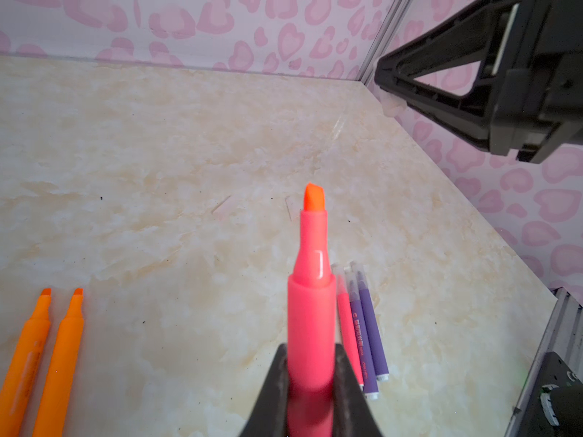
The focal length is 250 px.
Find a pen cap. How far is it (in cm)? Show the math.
Position in the image: (358, 267)
Endpoints: (355, 261), (364, 288)
Apparent size = sqrt((364 - 355)**2 + (288 - 261)**2) = 28 px
Physical size ~ 4.1 cm
Depth = focal length * physical size / apparent size = 250 * 4.1 / 28 = 36.6 cm
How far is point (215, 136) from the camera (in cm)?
39.4
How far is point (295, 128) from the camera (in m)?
0.489
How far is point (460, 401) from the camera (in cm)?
30.6
